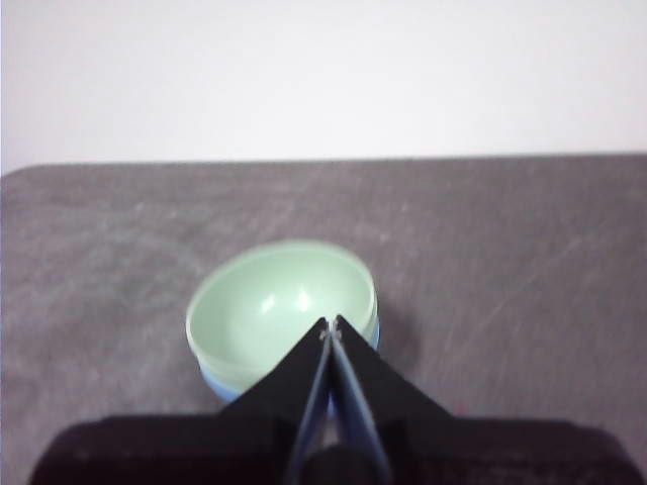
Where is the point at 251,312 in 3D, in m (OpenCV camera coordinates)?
(-0.069, 0.062, 0.392)

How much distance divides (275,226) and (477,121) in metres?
0.366

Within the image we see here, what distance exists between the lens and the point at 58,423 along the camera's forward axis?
1.199ft

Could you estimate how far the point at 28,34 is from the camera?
2.635 feet

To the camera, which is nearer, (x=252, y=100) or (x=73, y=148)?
(x=252, y=100)

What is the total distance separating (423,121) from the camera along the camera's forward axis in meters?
0.741

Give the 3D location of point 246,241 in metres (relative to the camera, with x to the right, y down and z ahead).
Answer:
(-0.111, 0.001, 0.593)

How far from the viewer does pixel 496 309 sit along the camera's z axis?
42.5cm

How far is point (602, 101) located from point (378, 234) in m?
0.403

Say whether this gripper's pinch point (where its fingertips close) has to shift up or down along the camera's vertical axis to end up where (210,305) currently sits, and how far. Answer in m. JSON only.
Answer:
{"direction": "down", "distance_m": 0.025}

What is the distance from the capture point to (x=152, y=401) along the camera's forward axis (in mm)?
376

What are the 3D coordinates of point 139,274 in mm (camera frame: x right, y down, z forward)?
(-232, 40, 550)

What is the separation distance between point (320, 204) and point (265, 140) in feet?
0.747

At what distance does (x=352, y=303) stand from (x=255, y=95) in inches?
21.25

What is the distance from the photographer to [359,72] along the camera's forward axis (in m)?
0.722

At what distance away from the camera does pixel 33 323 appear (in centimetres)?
48.5

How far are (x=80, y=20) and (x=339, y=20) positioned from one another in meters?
0.446

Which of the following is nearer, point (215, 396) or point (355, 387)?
point (355, 387)

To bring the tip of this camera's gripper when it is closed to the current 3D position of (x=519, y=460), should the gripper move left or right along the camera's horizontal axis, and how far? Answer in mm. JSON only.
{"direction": "right", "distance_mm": 22}

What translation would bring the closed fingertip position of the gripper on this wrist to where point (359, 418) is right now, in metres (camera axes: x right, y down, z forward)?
(0.005, 0.008, -0.046)

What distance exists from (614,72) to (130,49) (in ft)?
2.492

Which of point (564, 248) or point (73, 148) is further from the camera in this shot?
point (73, 148)

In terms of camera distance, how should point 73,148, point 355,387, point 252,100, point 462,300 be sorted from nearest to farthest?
1. point 355,387
2. point 462,300
3. point 252,100
4. point 73,148

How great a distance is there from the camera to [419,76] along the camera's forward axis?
0.706 m

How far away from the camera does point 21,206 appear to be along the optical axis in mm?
787

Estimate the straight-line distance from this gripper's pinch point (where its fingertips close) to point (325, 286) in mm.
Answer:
244

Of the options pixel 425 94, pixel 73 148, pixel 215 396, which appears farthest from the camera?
pixel 73 148
